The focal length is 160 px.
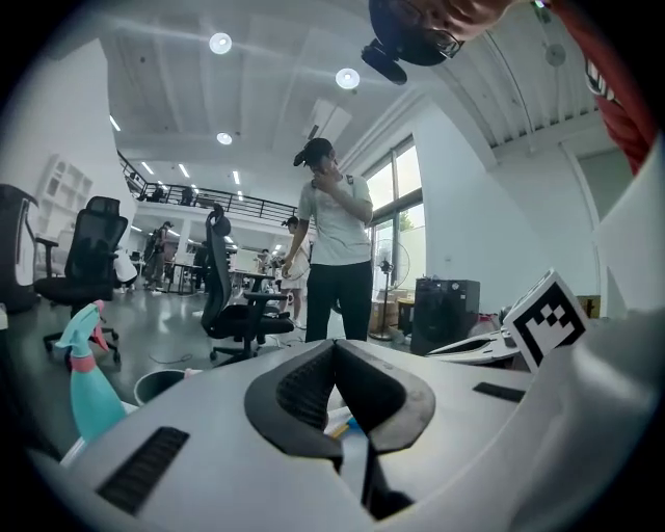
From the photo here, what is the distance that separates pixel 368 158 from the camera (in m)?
4.550

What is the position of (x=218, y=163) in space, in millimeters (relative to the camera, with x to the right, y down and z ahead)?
(-4939, -4333, 5309)

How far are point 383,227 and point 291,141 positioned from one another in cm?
474.2

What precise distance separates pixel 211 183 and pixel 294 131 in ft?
15.807

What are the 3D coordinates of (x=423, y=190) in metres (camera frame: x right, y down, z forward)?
(1.752, -1.391, 2.630)

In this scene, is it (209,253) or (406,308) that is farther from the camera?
(406,308)

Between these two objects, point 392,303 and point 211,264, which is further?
point 392,303

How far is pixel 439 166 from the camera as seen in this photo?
2321 millimetres

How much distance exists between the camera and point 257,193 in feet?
20.728

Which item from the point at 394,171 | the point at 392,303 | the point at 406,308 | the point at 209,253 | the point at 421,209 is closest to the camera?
the point at 209,253

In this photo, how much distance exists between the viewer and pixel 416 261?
3.171 metres

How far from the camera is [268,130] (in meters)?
4.498

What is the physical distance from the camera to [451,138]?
202.9 centimetres

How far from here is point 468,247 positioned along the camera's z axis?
73.77 inches

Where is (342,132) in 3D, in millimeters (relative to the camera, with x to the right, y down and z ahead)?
(339, -4357, 4369)

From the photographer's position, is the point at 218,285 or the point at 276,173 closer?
the point at 218,285

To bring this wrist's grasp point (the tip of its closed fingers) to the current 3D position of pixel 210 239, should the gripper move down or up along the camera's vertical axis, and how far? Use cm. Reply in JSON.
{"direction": "up", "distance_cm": 18.0}

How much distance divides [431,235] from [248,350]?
2.959 m

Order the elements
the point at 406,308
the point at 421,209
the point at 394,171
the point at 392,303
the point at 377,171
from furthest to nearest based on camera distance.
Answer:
the point at 377,171, the point at 394,171, the point at 421,209, the point at 392,303, the point at 406,308

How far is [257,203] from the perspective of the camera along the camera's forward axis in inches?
245.79

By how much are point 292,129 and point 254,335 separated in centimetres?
640.7

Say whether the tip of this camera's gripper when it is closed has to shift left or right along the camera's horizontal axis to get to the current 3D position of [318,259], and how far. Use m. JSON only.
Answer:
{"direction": "left", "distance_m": 0.094}

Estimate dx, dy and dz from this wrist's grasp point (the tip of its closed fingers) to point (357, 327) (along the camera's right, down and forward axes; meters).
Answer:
(0.148, 0.341, 0.798)

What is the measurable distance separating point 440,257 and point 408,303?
3.017ft

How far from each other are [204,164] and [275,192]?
144.10 inches

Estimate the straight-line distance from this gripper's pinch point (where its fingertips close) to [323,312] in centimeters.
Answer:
85.7

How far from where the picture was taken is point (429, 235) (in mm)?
2477
